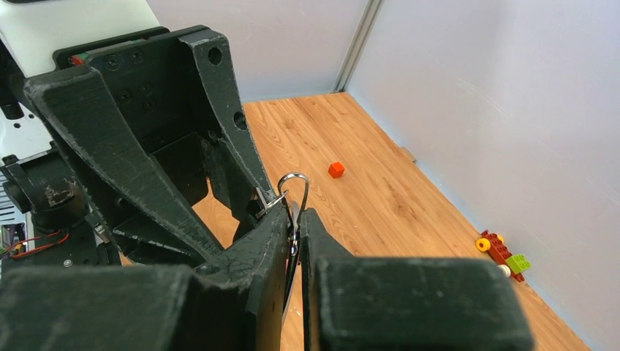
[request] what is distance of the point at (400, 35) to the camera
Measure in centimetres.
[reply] 82.1
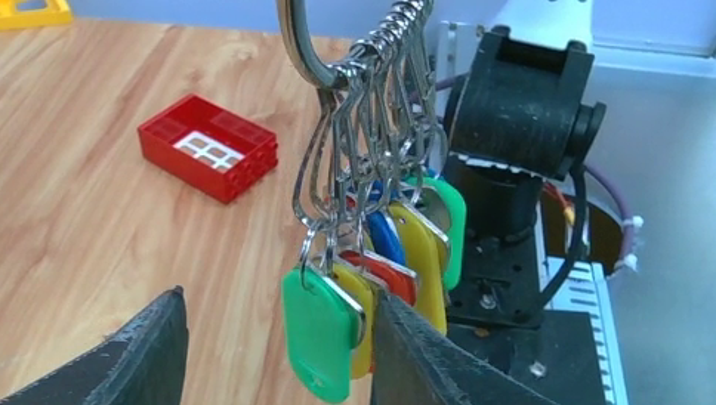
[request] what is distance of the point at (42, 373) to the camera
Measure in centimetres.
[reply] 37.7
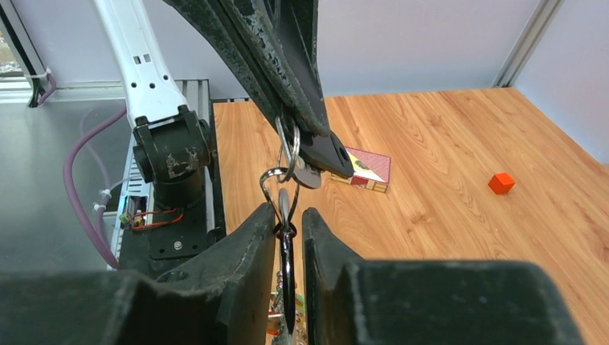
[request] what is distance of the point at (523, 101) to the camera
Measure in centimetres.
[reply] 78.5
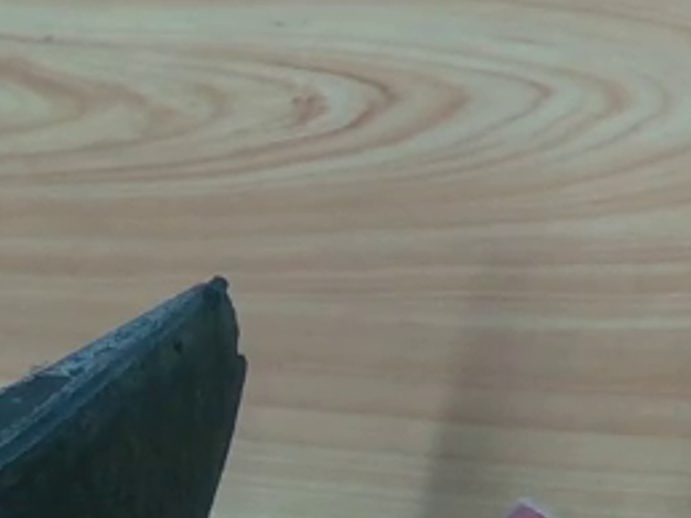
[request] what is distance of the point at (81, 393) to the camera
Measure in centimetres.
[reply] 11.2
